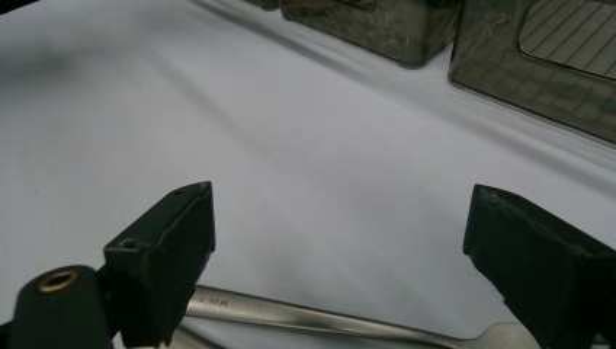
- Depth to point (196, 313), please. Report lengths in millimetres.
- ~129 millimetres
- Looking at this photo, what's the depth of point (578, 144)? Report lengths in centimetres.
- ~15.4 centimetres
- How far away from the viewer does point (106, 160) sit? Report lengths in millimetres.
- ~200 millimetres
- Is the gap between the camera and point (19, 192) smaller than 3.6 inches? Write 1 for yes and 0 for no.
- 0
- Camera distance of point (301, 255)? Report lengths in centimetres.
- ~14.0 centimetres
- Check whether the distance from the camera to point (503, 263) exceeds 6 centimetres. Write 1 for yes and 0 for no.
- 1
